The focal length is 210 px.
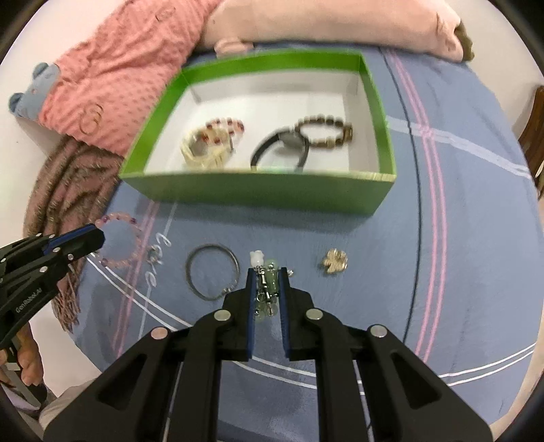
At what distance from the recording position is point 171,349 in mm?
62

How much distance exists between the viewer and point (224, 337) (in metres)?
0.069

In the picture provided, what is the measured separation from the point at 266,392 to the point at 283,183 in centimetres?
19.8

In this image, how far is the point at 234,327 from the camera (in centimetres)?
7.5

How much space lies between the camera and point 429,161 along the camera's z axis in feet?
0.647

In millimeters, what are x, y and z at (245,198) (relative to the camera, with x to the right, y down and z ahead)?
(-23, -23, 203)

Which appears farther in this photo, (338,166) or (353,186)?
(338,166)

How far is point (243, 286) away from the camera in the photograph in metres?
0.198

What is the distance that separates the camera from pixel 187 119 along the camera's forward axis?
295 millimetres

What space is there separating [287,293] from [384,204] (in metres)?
0.159

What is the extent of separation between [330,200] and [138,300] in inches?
9.93

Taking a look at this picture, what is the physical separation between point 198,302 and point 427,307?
0.237 metres

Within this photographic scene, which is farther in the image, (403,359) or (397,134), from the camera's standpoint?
(397,134)

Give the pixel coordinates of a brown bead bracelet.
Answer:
(323,133)

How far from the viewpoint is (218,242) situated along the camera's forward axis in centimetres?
21.8

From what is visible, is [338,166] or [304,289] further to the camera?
[338,166]

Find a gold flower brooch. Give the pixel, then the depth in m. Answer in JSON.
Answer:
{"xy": [335, 265], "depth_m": 0.175}

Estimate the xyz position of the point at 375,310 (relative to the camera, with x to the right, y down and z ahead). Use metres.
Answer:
(0.099, 0.083, 0.164)

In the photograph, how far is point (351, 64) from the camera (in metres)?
0.206
